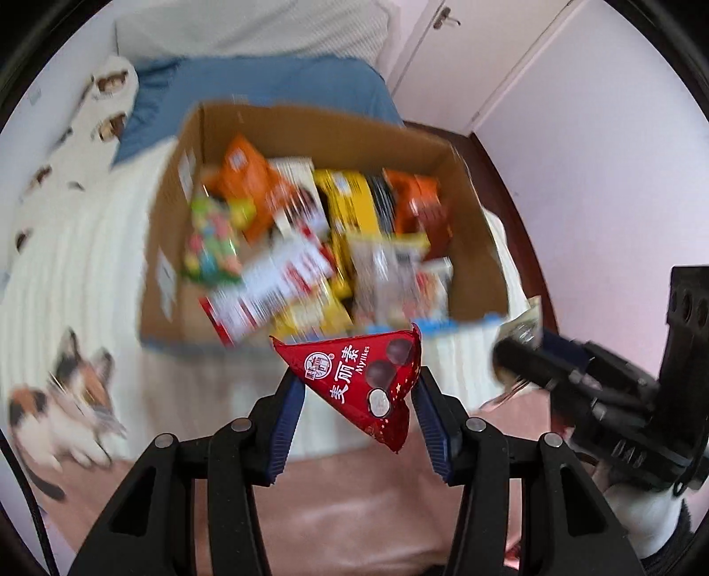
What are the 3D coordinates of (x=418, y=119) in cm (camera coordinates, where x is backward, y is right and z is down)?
(-168.6, 46.2, -133.3)

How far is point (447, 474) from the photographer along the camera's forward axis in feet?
0.209

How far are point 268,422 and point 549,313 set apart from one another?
6.334 ft

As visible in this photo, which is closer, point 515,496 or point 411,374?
point 411,374

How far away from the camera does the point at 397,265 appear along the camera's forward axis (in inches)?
10.19

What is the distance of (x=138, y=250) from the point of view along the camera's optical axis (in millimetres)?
222

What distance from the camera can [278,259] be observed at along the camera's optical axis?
252 mm

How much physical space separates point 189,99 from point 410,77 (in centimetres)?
133.1

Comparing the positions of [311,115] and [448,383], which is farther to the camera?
[448,383]

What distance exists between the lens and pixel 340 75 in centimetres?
92.7

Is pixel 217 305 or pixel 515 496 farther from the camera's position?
pixel 515 496

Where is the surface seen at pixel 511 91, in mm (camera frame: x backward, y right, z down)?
(-1297, 1119, -1485)

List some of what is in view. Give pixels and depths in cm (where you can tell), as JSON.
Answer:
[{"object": "bed", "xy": [52, 274]}, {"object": "cat-print cushion", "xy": [61, 398]}, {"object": "red triangular chocolate packet", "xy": [354, 381], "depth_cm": 10.2}, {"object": "open cardboard box", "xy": [469, 248], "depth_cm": 30.2}]

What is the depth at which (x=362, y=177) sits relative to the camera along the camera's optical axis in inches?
12.47

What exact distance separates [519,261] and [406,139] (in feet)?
5.402

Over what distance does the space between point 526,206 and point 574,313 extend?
79.3 centimetres

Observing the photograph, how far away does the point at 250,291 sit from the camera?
240mm

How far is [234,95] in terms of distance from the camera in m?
0.748
